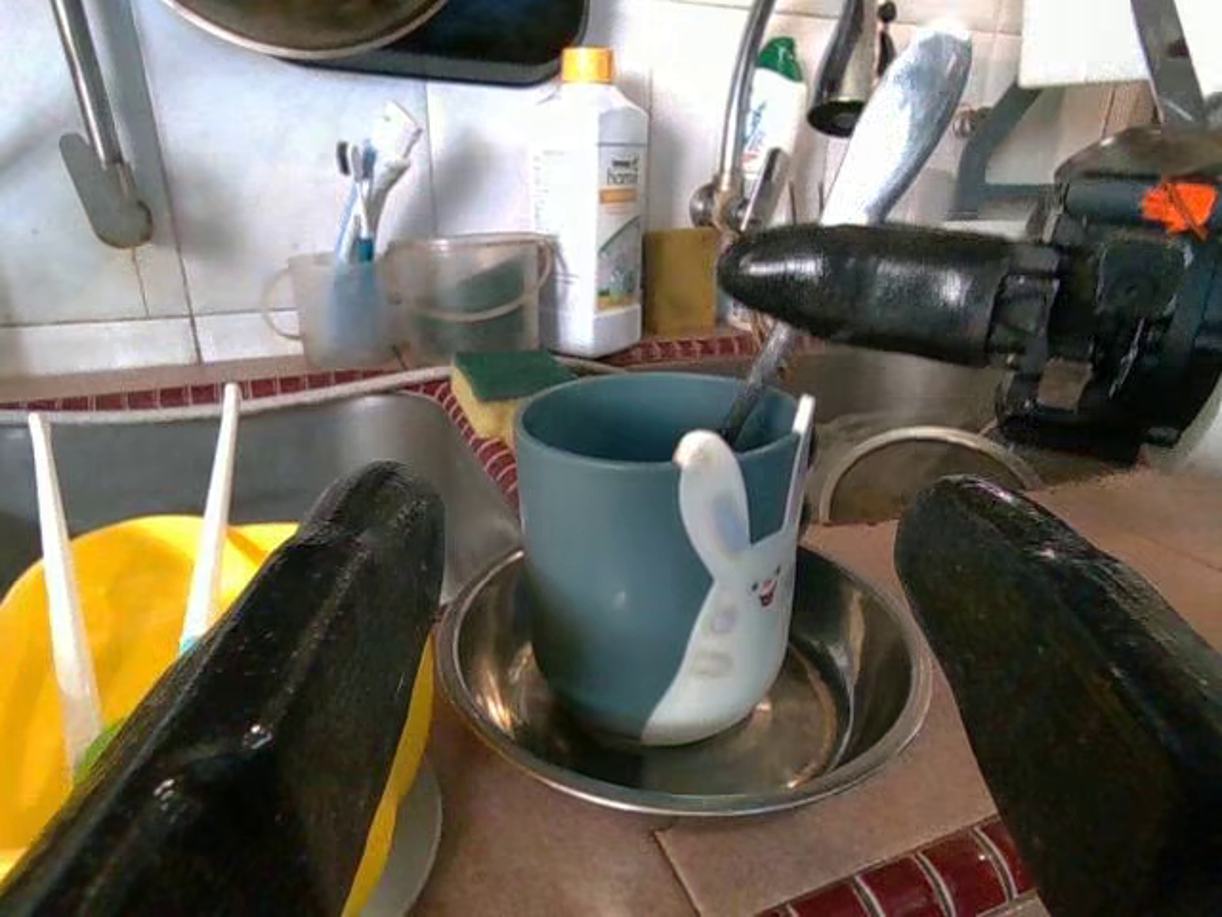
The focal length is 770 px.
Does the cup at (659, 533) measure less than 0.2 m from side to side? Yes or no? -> yes
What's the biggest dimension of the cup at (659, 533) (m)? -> approx. 0.118 m
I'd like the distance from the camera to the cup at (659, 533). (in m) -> approx. 0.191 m
